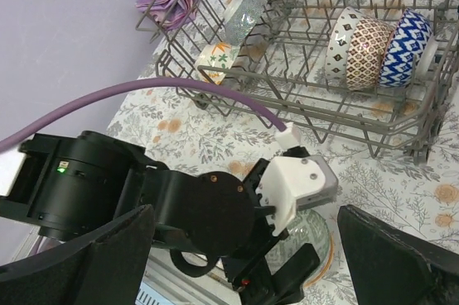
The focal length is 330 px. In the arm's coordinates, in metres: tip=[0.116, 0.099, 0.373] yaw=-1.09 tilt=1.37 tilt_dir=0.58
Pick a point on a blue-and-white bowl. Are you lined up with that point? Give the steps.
Blue-and-white bowl: at (413, 33)
Where the gripper would land, going straight down: (367, 289)
Gap right in the picture: about 0.125 m
Gap up in the picture: about 0.301 m
Picture right, in the arm's axes = (cos(yaw), sin(yaw)) = (cos(-1.09), sin(-1.09)) = (0.462, -0.887)
Picture up, in the arm's axes = (-sin(yaw), cos(yaw)) = (0.887, 0.462)
Move = gap right * picture right + gap up * picture up = 0.125 * (0.462, -0.887) + 0.301 * (0.887, 0.462) = (0.325, 0.028) m
Target = tip + move = (0.116, 0.099) + (0.325, 0.028) = (0.441, 0.127) m
Distance to move = sqrt(0.325^2 + 0.028^2) = 0.326 m
Lined up (within 0.02 m)? 0.326 >= 0.02, so no
